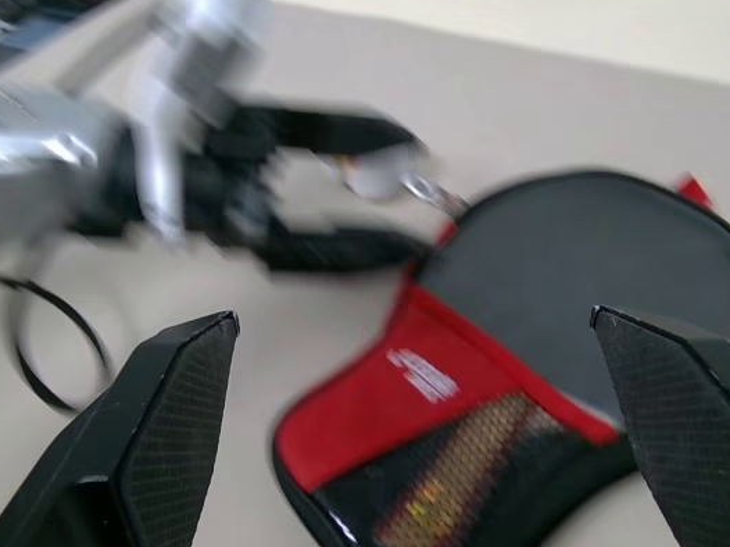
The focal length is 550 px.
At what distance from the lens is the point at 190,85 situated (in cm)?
22.7

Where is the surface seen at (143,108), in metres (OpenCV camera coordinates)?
(-0.093, -0.069, 0.229)

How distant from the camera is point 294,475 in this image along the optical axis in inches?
10.17

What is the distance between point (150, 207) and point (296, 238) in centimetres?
7.0

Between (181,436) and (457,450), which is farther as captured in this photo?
(457,450)

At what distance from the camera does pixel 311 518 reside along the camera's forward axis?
247mm

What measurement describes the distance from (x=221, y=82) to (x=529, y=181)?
0.217 metres

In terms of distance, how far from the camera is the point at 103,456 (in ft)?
0.197

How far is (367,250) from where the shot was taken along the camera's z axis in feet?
0.972

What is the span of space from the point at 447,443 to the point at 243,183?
157mm

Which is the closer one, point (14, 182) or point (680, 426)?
point (680, 426)

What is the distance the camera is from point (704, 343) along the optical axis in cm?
7.8

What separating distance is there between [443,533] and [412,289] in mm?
132

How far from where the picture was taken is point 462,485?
9.72 inches

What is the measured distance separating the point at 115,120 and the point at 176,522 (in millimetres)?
233

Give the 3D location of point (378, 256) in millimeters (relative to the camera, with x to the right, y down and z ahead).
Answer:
(8, -9, 301)

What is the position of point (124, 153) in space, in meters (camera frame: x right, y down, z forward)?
(-0.111, -0.056, 0.250)

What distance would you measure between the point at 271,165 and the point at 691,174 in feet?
0.941

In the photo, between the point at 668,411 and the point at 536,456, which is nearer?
the point at 668,411

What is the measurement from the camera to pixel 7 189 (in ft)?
0.745

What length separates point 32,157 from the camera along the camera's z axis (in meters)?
0.231
